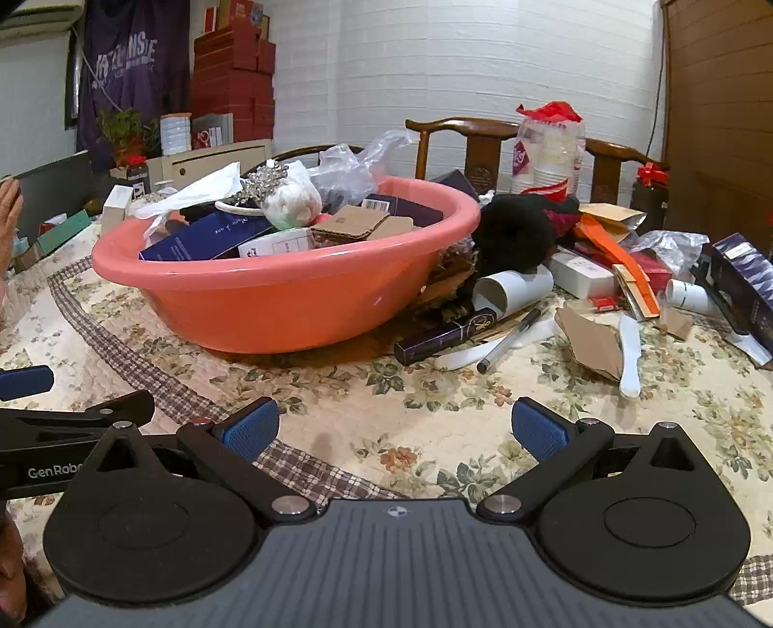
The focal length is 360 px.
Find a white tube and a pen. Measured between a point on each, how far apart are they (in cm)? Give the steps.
White tube: at (511, 287), depth ≈ 30.6 cm
Pen: at (509, 340), depth ≈ 28.9 cm
Difference across the image ≈ 4.6 cm
Depth difference = 30.6 - 28.9 = 1.7 cm
Total distance = √(difference across the image² + depth difference²) = √(4.6² + 1.7²) = 4.9 cm
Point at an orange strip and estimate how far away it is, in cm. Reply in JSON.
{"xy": [616, 255], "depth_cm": 37.3}
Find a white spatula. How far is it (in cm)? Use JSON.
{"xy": [629, 355], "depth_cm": 25.4}
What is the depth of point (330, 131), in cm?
148.4
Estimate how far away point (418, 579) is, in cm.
4.0
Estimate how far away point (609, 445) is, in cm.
7.5
